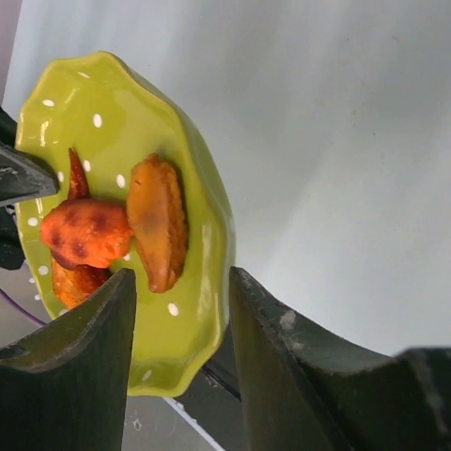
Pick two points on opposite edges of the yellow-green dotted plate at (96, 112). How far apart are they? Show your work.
Real size ≈ 17.9 cm
Edges: (70, 59), (181, 392)
Apparent size = sqrt((181 - 70)^2 + (392 - 59)^2) = 351 px
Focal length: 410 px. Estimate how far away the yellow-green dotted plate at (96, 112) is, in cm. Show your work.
Distance = focal length * real size / apparent size = 410 * 17.9 / 351 = 20.9 cm
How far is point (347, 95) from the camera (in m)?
0.313
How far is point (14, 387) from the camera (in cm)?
4.6
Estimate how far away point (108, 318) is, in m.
0.095
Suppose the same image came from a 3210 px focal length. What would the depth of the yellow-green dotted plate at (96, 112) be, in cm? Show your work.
Distance = focal length * real size / apparent size = 3210 * 17.9 / 351 = 163.7 cm
